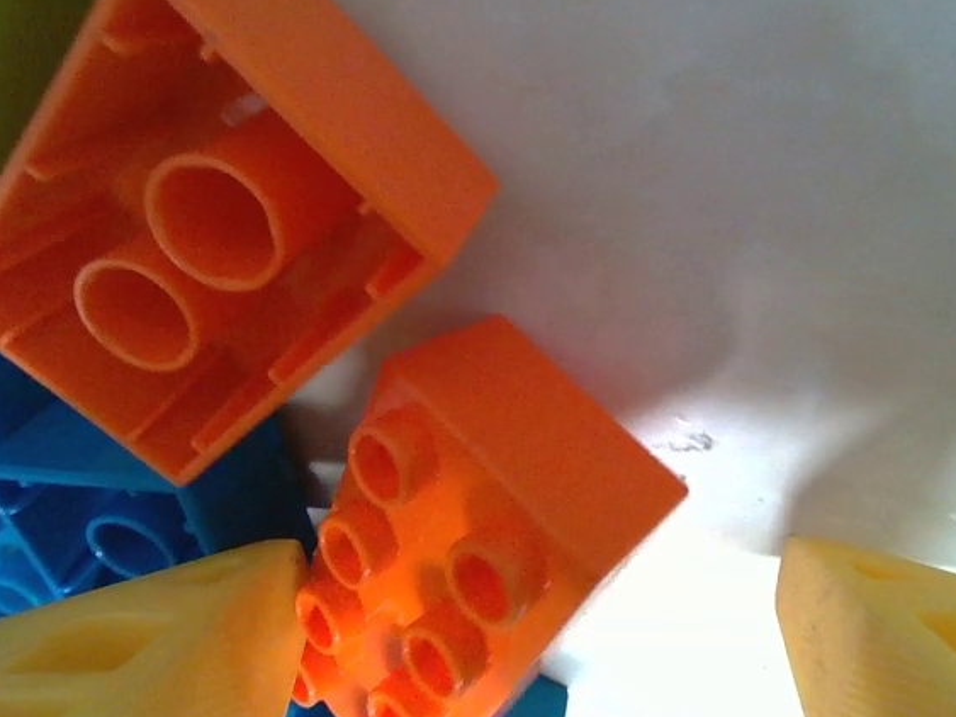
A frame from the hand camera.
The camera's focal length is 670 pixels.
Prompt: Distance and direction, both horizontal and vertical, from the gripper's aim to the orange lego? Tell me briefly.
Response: Shift it 0.7 centimetres to the left and 2.3 centimetres up.

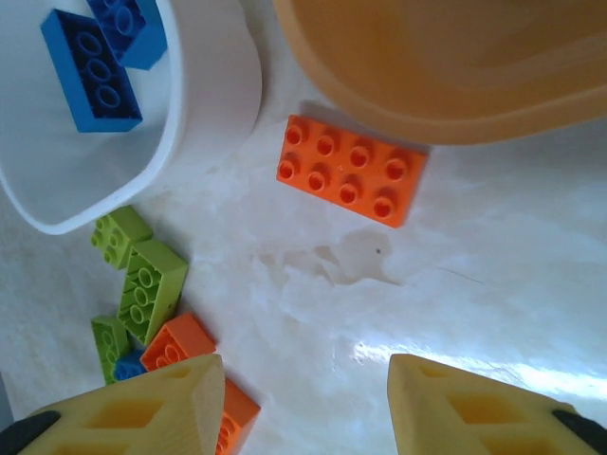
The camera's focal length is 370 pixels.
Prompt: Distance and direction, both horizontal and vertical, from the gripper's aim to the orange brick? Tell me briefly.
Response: Shift it 2.0 centimetres to the right and 2.7 centimetres up.

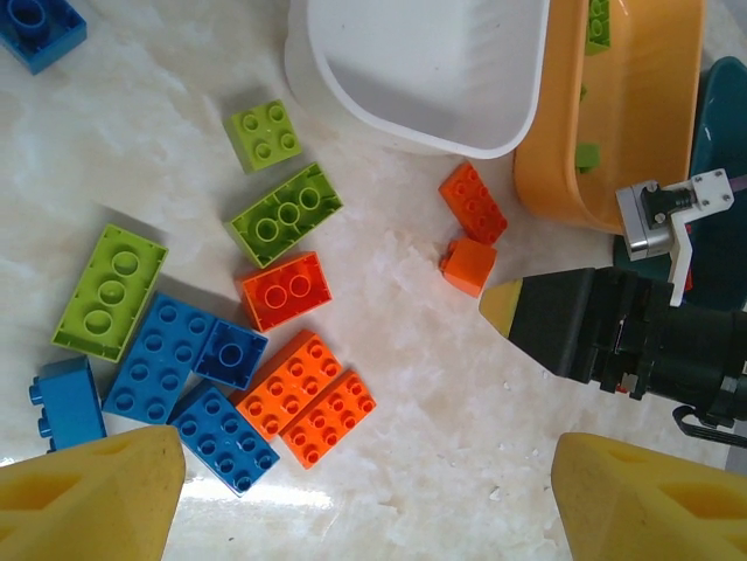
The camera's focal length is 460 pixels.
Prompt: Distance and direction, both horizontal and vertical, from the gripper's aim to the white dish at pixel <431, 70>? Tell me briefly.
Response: Shift it 4.4 centimetres to the right and 6.6 centimetres up.

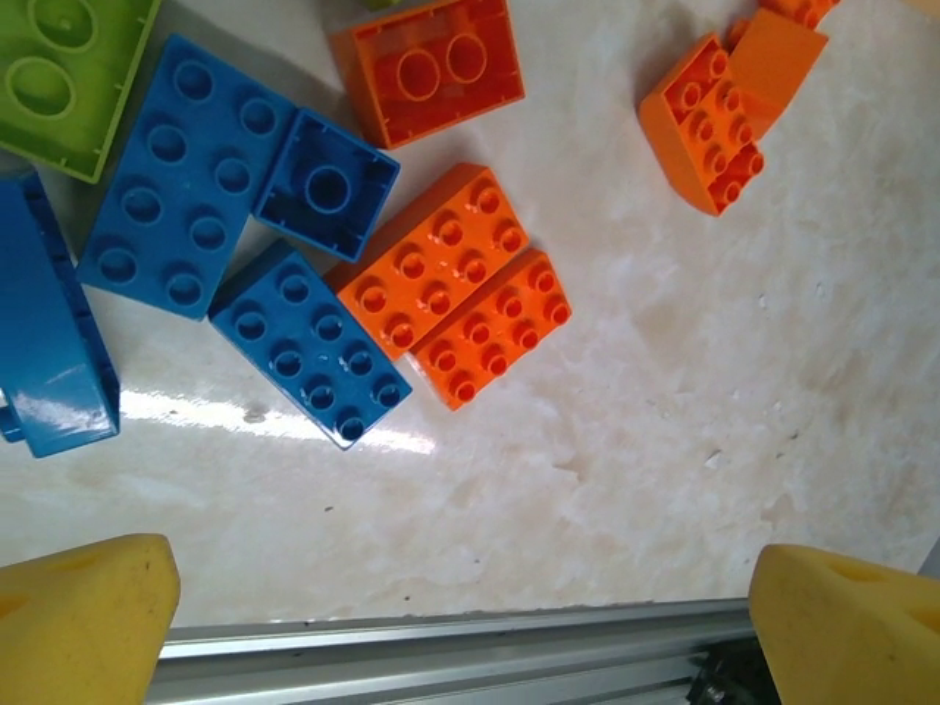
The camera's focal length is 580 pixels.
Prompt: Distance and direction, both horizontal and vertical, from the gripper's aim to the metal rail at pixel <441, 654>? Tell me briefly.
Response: Shift it 1.1 centimetres to the left and 19.2 centimetres down.

